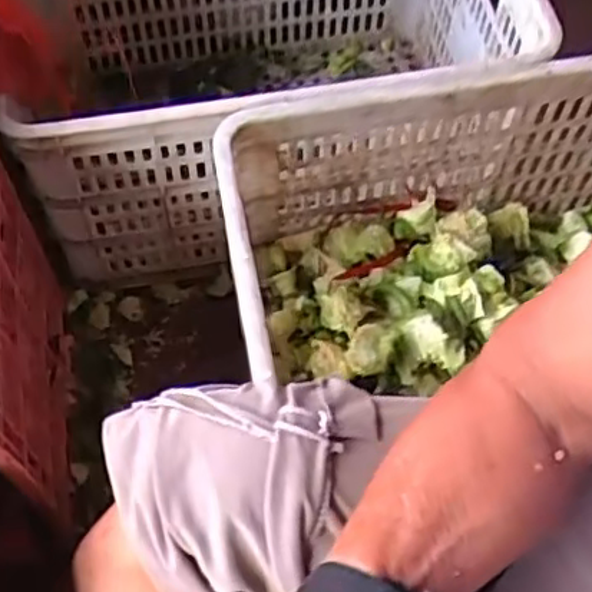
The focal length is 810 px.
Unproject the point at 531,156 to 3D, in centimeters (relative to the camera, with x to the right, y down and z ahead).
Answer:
(23.7, -14.1, 84.5)

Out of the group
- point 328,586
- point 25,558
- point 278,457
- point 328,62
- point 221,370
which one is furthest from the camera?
point 328,62

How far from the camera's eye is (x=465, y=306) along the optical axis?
0.74m

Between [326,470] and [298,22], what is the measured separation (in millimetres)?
815

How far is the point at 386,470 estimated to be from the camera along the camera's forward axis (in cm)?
40.8

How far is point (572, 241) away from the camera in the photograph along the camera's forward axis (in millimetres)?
905

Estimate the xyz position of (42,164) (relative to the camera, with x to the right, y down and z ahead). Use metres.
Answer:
(-0.237, -0.123, 0.747)

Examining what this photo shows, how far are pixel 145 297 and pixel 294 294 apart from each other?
0.21 meters

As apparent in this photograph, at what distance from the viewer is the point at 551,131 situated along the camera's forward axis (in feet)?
2.67

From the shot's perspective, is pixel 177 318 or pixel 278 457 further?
pixel 177 318

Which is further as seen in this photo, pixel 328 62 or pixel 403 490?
pixel 328 62

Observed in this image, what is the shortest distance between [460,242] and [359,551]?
1.541 ft

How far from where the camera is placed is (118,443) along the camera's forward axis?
490 mm

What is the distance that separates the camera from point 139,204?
0.83 m

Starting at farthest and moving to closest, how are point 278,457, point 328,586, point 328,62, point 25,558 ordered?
point 328,62 > point 25,558 > point 278,457 > point 328,586

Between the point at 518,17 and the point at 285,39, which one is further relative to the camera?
the point at 285,39

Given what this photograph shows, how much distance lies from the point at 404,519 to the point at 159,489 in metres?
0.14

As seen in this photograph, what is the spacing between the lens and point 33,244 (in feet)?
2.59

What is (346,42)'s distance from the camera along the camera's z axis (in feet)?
3.76

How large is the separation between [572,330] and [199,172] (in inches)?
19.29

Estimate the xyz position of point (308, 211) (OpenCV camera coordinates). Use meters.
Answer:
(0.013, -0.090, 0.875)

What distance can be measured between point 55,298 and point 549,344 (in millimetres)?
622

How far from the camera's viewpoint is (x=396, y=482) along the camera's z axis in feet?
1.30
